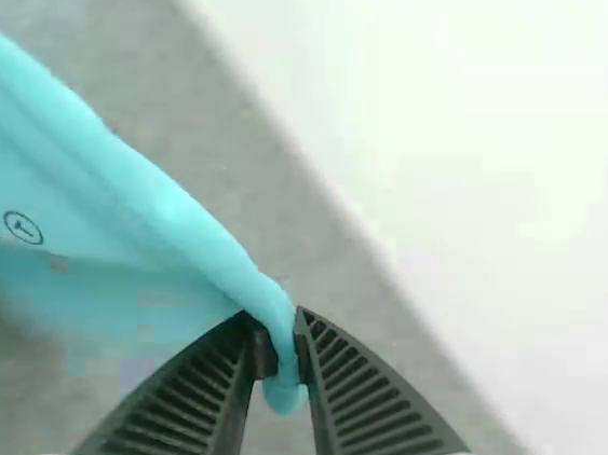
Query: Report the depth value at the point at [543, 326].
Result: It's about 51.4 centimetres away.
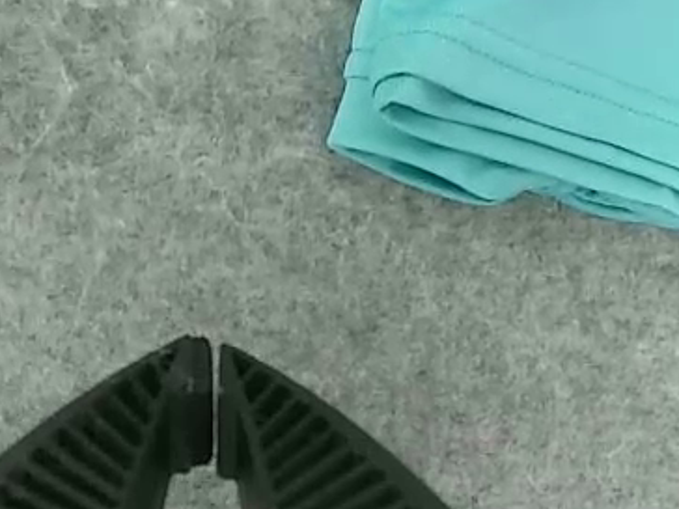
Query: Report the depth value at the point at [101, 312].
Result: It's about 23.6 centimetres away.
